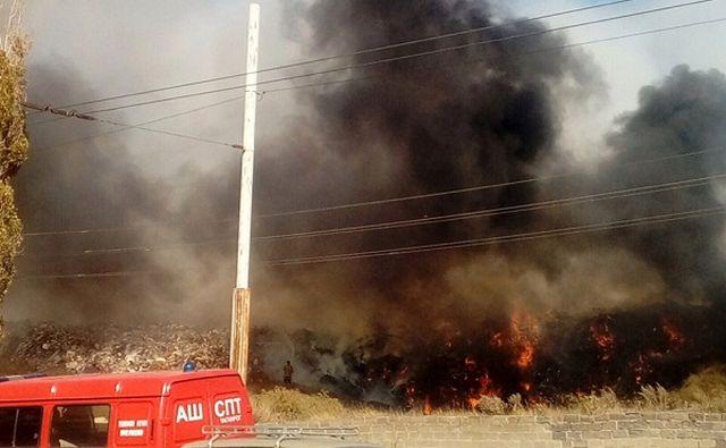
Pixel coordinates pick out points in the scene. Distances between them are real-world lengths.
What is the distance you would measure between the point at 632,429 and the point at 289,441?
31.3ft

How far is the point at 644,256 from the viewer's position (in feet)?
91.6

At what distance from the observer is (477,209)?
29328 millimetres

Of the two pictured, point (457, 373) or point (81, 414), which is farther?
point (457, 373)

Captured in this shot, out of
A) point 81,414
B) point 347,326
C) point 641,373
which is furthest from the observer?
point 347,326

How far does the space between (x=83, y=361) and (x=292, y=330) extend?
30.5 ft

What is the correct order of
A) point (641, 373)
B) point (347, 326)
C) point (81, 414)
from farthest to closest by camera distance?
point (347, 326), point (641, 373), point (81, 414)

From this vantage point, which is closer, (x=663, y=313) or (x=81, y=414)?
(x=81, y=414)

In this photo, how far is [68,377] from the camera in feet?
25.7

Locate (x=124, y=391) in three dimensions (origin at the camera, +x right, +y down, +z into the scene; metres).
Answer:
(-2.53, 1.78, 7.09)

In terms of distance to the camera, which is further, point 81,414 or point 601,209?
point 601,209

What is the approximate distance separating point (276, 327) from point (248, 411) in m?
22.3

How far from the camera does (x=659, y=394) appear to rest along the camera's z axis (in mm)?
18047

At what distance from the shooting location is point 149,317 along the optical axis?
108 ft

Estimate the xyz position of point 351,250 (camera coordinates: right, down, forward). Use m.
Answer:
(-0.53, 1.17, 30.00)

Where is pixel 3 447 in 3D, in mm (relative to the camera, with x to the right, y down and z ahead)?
(-4097, 2550, 7641)

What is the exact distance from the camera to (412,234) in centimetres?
2942

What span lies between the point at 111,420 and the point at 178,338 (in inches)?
960

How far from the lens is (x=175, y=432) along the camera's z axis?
6.91m

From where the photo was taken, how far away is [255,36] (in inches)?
498

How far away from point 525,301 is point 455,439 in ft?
49.0

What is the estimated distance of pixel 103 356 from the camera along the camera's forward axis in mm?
30094

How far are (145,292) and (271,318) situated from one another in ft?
25.5
